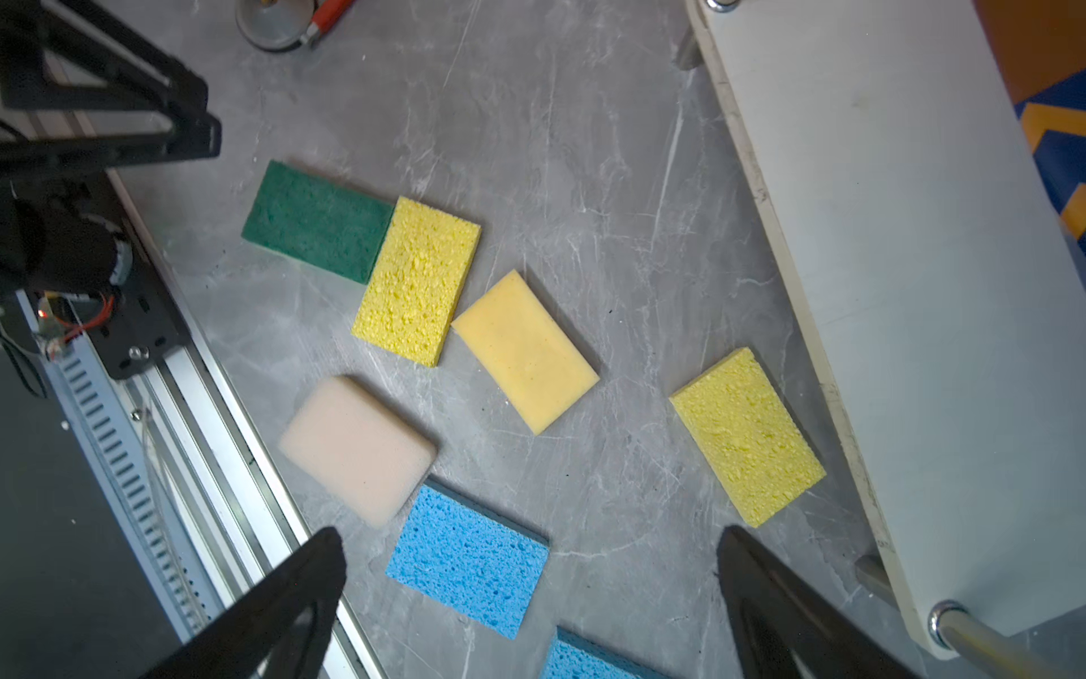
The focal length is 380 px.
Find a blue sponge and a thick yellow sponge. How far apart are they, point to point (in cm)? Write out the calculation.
Blue sponge: at (465, 557), depth ~ 32.1 cm
Thick yellow sponge: at (733, 413), depth ~ 32.8 cm
Difference in the image plane ~ 25.5 cm
Depth difference = 32.8 - 32.1 = 0.7 cm
Distance = sqrt(difference in the image plane**2 + depth difference**2) = sqrt(25.5**2 + 0.7**2) = 25.5 cm
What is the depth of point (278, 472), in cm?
34.0
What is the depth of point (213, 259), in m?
0.348
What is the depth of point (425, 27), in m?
0.361
